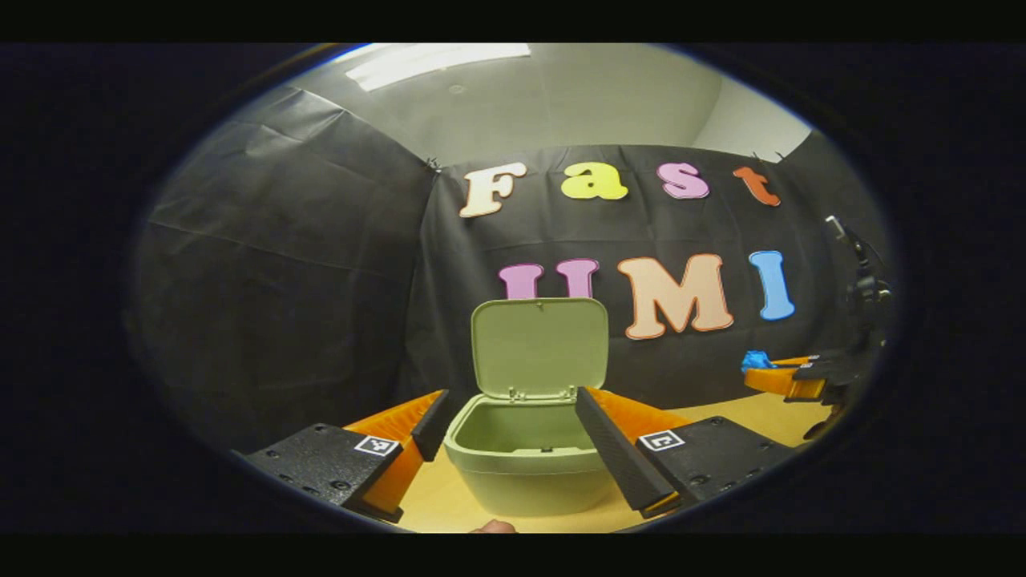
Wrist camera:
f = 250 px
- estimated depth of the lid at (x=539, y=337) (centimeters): 34
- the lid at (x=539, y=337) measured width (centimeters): 19
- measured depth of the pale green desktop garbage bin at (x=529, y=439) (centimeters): 34
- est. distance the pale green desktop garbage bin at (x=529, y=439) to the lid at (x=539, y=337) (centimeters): 20
